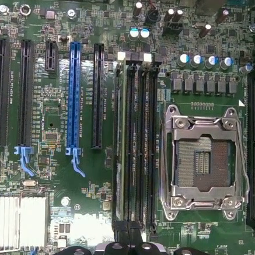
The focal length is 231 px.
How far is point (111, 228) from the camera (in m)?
0.202
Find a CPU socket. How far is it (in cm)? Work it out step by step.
Pixel: (204, 161)
Endpoints: (204, 117), (204, 209)
Apparent size = 209 - 117 = 92 px
Real size ≈ 8.4 cm
Depth = focal length × real size / apparent size = 231 × 8.4 / 92 = 21.1 cm
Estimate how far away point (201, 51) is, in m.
0.214
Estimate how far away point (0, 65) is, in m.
0.194
